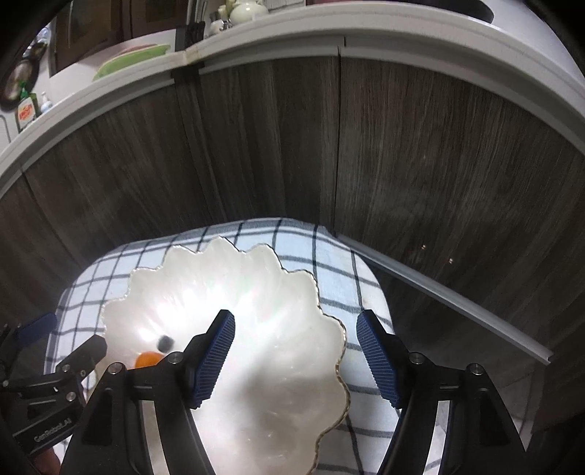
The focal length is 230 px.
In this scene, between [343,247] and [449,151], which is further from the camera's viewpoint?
[343,247]

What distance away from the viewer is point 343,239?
41.2 cm

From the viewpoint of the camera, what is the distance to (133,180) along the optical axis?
15.82 inches

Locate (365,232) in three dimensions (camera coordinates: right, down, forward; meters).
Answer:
(0.122, -0.031, 0.376)

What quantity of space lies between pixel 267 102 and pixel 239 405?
0.431 m

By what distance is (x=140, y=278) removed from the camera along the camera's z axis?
0.238 m

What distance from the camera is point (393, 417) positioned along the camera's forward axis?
0.165m

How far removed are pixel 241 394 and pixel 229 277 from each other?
5.37 inches

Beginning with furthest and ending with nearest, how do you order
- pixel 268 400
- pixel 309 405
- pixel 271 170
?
pixel 271 170 → pixel 268 400 → pixel 309 405

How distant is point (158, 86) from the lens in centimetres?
33.0

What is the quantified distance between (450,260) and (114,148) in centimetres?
66.8

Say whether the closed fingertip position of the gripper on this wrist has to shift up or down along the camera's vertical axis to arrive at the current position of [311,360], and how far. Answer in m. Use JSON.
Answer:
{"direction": "down", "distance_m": 0.069}

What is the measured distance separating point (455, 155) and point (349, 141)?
149mm

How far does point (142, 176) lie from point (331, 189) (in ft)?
1.403

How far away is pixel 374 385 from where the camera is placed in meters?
0.194

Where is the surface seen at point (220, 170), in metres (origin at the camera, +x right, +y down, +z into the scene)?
(-0.199, -0.215, 0.549)

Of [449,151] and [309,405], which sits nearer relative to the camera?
[309,405]

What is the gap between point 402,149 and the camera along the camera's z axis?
0.243 m

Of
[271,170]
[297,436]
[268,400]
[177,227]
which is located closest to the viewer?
[297,436]

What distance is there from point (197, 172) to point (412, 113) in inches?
20.81

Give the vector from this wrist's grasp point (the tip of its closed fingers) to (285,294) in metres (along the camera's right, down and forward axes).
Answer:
(-0.011, 0.009, 0.106)

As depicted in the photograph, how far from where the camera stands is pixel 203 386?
69mm

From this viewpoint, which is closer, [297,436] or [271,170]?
[297,436]

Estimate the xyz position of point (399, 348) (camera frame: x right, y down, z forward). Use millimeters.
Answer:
(39, 36, 73)

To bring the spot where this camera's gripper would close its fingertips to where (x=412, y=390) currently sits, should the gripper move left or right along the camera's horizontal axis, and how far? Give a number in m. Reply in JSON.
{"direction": "right", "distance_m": 0.034}

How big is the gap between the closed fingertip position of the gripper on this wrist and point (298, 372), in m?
0.113

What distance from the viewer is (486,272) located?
0.248 m
